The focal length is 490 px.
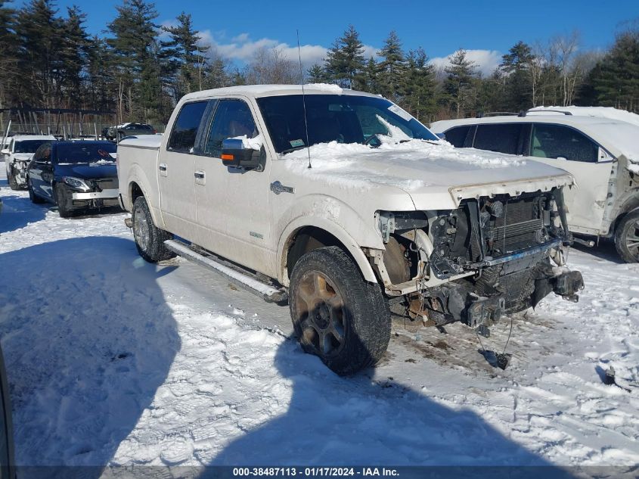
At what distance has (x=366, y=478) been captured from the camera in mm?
2686

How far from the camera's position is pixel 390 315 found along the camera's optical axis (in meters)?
3.70

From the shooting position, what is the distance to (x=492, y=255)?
354 centimetres

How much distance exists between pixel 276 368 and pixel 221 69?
3966 cm

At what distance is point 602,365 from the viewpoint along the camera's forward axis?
3959 mm

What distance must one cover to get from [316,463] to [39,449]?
1685 mm

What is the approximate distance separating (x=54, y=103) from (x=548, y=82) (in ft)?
167

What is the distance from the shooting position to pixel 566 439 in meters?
2.99

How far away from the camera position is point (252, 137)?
450cm

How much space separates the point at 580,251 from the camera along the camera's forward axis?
7672 mm

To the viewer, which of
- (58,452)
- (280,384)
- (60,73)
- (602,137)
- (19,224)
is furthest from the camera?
(60,73)

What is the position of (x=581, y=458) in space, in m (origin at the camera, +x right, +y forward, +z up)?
(1.52, 2.83, -1.26)

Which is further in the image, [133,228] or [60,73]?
[60,73]

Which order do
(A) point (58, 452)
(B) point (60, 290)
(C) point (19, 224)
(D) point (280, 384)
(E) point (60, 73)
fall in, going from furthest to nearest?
(E) point (60, 73)
(C) point (19, 224)
(B) point (60, 290)
(D) point (280, 384)
(A) point (58, 452)

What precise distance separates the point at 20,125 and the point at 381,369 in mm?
47635

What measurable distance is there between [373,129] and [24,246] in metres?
6.44

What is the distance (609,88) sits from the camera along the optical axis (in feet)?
129

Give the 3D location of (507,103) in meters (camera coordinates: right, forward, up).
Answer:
(18.96, 49.28, 13.70)

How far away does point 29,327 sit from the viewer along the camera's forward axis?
471 centimetres

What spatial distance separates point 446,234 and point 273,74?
27.9 ft

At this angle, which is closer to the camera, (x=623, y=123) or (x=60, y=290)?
(x=60, y=290)

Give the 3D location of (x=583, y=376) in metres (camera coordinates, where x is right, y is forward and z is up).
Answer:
(2.05, 3.79, -1.06)

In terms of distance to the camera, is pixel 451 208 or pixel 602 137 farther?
pixel 602 137
